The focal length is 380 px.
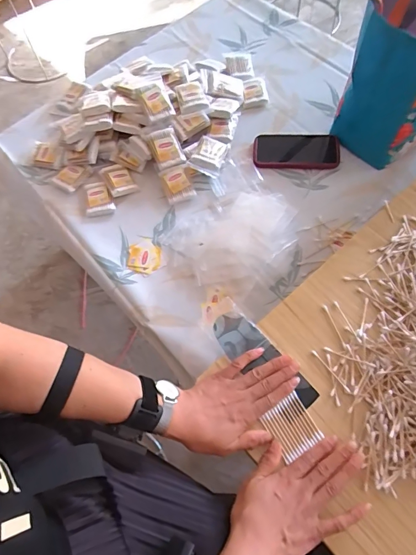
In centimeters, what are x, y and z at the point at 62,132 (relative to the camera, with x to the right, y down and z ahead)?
(-28.9, -28.8, 74.7)

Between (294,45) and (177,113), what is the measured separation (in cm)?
41.2

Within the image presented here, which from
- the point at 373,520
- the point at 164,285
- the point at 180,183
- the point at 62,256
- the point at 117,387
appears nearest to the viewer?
the point at 117,387

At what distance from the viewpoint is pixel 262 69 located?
902mm

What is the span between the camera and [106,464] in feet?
1.39

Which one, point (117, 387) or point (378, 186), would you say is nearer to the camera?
point (117, 387)

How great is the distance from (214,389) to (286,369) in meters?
0.11

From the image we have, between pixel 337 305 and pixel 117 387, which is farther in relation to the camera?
pixel 337 305

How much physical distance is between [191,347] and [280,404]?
17.1 centimetres

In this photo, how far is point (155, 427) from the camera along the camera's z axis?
437mm

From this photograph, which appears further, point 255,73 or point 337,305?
point 255,73

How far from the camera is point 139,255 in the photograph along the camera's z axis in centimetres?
70.3

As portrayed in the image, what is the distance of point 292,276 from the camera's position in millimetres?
667

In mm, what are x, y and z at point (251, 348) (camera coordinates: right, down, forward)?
(65, 105, 553)

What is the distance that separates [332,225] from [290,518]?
485 mm

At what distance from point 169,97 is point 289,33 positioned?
1.400ft

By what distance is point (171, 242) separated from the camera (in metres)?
0.71

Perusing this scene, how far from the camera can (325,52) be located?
0.92 meters

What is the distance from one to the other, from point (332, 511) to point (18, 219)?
1.28 meters

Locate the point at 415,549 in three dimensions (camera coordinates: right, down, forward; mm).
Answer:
(244, 321, 444)

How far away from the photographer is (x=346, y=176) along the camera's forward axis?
2.493ft

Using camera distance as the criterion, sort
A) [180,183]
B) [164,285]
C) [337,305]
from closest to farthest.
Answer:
[337,305], [164,285], [180,183]

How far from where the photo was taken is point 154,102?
2.416 feet
